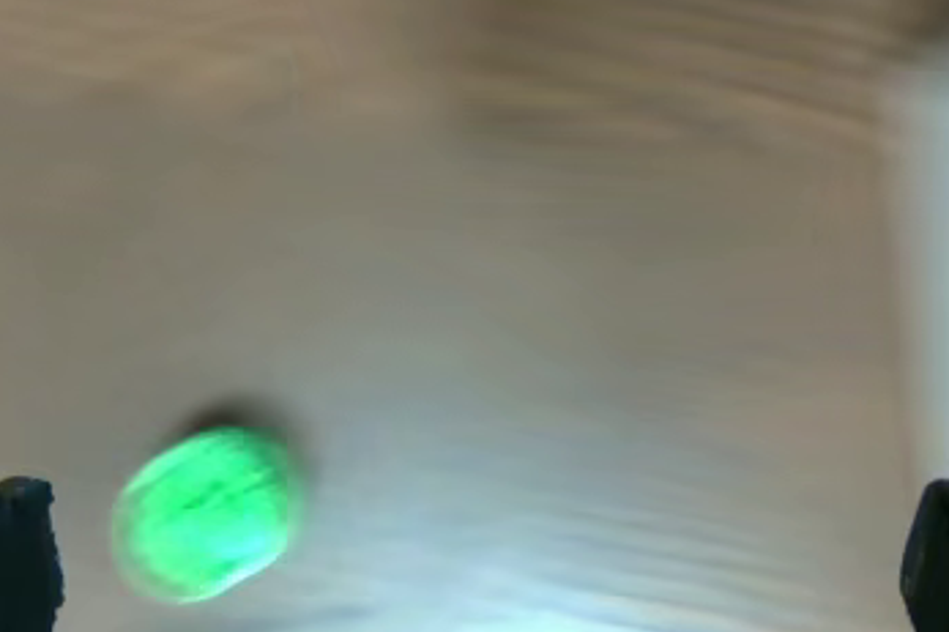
### How far should the hand move laterally to line up with the green disc, in inches?
left: 3.5 in

### How far must you still advance to be level with the green disc, in inches?
~6.0 in

